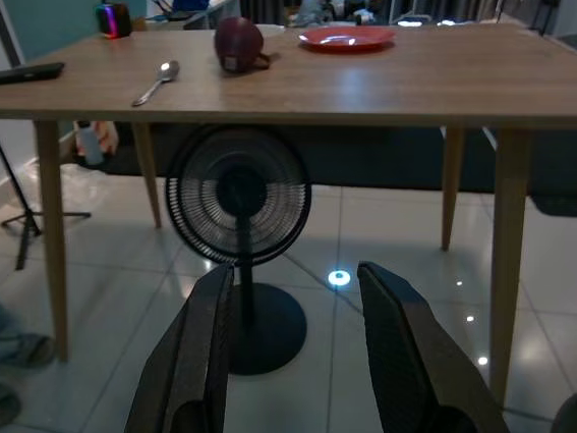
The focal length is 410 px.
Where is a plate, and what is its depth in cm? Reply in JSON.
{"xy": [329, 39], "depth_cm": 88.4}
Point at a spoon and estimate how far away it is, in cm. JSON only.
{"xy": [168, 69], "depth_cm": 73.3}
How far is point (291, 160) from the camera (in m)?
0.842
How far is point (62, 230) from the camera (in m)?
0.927
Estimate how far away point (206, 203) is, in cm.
89.1
